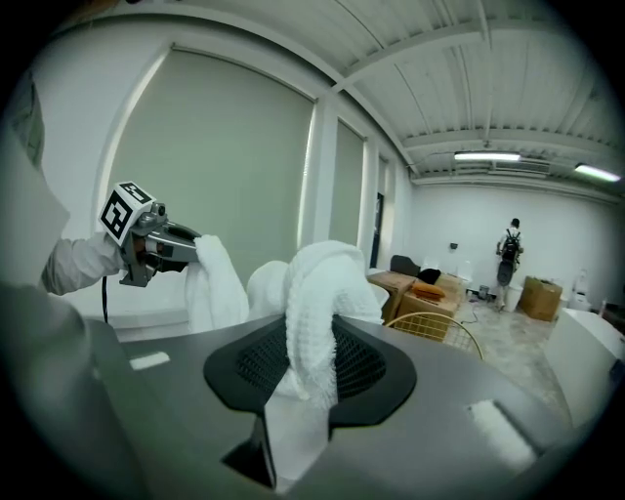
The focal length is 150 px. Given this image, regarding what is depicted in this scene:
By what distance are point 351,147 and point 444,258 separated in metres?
3.143

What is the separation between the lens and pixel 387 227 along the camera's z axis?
2527 millimetres

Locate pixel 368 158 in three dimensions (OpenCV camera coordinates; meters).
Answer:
(0.806, -1.263, 1.915)

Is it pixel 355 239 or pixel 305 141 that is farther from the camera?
pixel 355 239

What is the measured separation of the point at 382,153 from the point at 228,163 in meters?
2.498

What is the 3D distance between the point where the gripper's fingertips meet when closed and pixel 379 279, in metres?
1.752

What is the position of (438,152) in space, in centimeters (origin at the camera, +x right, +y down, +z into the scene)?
(243.9, -179.0, 206.9)

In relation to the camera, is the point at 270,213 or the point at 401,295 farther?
the point at 401,295

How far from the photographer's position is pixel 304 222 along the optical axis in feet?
4.528

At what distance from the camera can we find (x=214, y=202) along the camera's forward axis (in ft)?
2.909

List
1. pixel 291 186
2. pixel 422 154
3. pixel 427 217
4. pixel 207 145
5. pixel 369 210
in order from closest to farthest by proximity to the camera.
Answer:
pixel 207 145 < pixel 291 186 < pixel 369 210 < pixel 422 154 < pixel 427 217

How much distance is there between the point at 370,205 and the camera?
1.950 metres

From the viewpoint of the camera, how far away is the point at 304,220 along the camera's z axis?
138.0cm

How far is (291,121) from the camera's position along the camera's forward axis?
1156 millimetres

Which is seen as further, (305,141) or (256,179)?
(305,141)

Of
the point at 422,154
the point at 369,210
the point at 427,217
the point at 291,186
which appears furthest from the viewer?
the point at 427,217

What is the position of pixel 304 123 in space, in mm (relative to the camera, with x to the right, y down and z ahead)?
(-96, -1227, 1245)

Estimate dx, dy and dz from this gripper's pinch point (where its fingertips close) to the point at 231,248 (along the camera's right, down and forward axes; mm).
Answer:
(-600, -24, 906)

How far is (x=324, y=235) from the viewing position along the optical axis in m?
1.398

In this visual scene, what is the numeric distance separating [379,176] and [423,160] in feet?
4.236

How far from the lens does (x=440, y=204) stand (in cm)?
276.5

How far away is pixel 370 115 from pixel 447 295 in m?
2.590

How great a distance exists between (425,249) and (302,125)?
3604mm

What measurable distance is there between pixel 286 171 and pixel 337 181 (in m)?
0.682

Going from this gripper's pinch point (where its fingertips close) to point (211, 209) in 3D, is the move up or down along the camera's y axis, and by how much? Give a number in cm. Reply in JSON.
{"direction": "up", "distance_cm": 29.4}

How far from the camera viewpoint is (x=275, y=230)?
4.059 feet

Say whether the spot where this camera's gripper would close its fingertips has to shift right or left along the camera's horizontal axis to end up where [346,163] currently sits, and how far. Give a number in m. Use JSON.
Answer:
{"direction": "right", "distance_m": 0.420}
